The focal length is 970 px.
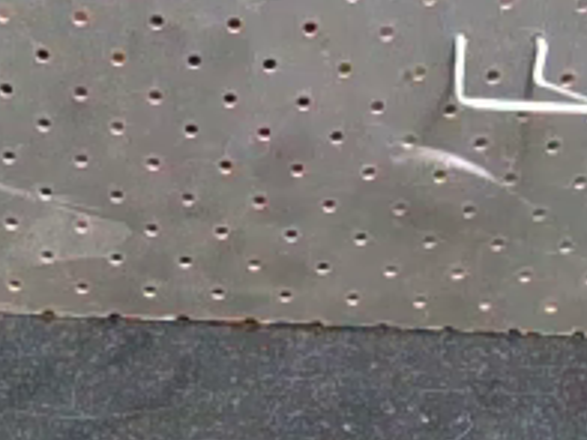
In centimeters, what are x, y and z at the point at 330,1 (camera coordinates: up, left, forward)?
(7.2, -1.2, 32.4)

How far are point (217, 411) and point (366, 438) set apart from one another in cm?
5.1

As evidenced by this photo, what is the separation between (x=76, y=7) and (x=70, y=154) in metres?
0.053

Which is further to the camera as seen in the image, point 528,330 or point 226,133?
point 528,330

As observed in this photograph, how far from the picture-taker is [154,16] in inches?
12.64

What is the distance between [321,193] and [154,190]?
0.199 feet

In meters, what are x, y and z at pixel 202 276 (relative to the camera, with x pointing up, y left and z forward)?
(-0.022, 0.035, 0.366)

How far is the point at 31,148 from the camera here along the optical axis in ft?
1.109

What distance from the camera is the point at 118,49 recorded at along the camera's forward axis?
1.067ft

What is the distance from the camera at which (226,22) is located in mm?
324

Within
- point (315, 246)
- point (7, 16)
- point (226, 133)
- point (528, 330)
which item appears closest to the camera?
point (7, 16)

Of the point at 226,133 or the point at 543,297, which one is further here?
the point at 543,297

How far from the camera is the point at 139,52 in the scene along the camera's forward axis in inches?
12.85

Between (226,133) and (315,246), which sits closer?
(226,133)

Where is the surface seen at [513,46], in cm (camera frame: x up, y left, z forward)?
(5.9, -7.3, 33.6)

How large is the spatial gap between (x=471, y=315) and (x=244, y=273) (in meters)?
0.090

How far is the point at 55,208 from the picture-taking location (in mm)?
349

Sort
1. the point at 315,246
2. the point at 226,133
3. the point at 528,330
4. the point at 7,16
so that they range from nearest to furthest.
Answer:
1. the point at 7,16
2. the point at 226,133
3. the point at 315,246
4. the point at 528,330

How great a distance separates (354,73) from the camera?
0.336 metres

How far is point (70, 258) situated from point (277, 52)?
109 mm

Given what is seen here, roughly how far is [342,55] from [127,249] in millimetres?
107

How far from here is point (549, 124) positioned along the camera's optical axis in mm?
350

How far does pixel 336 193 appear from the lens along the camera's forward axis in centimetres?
35.6
